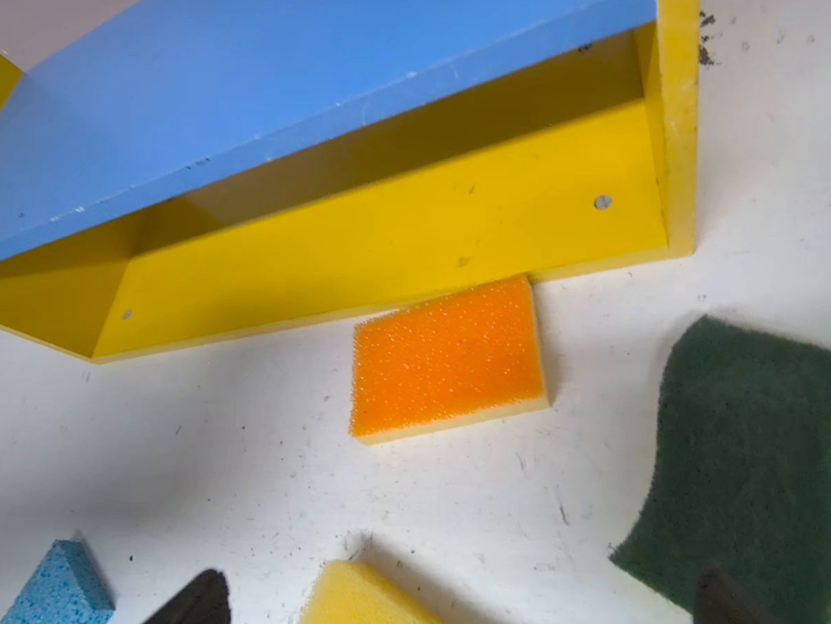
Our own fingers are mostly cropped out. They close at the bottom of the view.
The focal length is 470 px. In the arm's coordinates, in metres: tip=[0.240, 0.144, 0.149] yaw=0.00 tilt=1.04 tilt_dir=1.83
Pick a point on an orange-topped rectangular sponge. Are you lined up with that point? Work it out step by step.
Orange-topped rectangular sponge: at (447, 364)
Spot straight below the gripper: (586, 606)
Offset right in the image ≈ -0.059 m
Offset up in the image ≈ 0.110 m
Image right, in the arm's axes = (cos(yaw), sin(yaw)) = (cos(0.00), sin(0.00)) = (1.000, 0.000)
Image up, in the arm's axes = (-sin(yaw), cos(yaw)) = (0.000, 1.000)
Move = offset right · image right + offset up · image up = -0.059 · (1.000, 0.000) + 0.110 · (0.000, 1.000) = (-0.059, 0.110) m
New position = tip + move = (0.240, 0.144) + (-0.059, 0.110) = (0.181, 0.254) m
Length of the move = √((-0.059)² + 0.110²) = 0.125 m
Lined up (within 0.02 m)? 0.125 ≥ 0.02, so no
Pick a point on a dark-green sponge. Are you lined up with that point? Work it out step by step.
Dark-green sponge: at (757, 399)
Spot straight below the gripper: (586, 606)
Offset right in the image ≈ 0.082 m
Offset up in the image ≈ 0.069 m
Image right, in the arm's axes = (cos(yaw), sin(yaw)) = (cos(0.00), sin(0.00)) = (1.000, 0.000)
Image up, in the arm's axes = (-sin(yaw), cos(yaw)) = (0.000, 1.000)
Move = offset right · image right + offset up · image up = 0.082 · (1.000, 0.000) + 0.069 · (0.000, 1.000) = (0.082, 0.069) m
New position = tip + move = (0.240, 0.144) + (0.082, 0.069) = (0.322, 0.213) m
Length of the move = √(0.082² + 0.069²) = 0.107 m
Lined up (within 0.02 m)? 0.107 ≥ 0.02, so no
